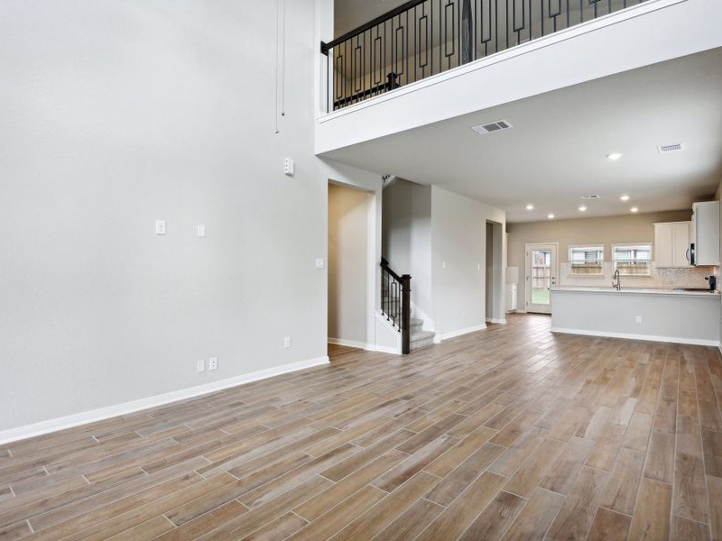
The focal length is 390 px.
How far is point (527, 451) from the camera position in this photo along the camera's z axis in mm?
2557

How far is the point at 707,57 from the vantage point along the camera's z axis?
250cm

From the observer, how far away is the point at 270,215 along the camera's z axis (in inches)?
174

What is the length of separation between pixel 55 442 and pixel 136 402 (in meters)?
0.63

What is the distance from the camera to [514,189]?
6684 millimetres

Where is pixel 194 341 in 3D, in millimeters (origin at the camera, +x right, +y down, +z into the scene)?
(-1587, 677, 3769)

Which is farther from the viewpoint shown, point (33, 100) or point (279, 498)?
point (33, 100)

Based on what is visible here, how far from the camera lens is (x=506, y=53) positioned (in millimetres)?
3219

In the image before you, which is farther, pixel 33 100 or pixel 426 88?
pixel 426 88

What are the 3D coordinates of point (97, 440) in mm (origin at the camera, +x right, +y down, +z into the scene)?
(-1874, 1210, 2827)

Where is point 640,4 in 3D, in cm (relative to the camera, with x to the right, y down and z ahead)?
(193, -184, 261)

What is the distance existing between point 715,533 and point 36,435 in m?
4.14

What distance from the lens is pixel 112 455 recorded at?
2.60m

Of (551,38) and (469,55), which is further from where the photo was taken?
(469,55)

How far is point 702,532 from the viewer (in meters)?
1.74

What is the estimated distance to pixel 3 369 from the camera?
2.79 m

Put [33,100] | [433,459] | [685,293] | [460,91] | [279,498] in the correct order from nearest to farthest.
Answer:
[279,498], [433,459], [33,100], [460,91], [685,293]

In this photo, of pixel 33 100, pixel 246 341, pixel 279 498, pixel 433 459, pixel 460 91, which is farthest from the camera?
pixel 246 341

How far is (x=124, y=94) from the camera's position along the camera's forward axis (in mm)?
3322

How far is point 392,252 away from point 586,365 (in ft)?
11.5

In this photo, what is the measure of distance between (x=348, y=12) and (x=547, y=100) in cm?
476

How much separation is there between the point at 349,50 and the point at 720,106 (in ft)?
19.4

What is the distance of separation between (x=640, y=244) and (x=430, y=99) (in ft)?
28.1
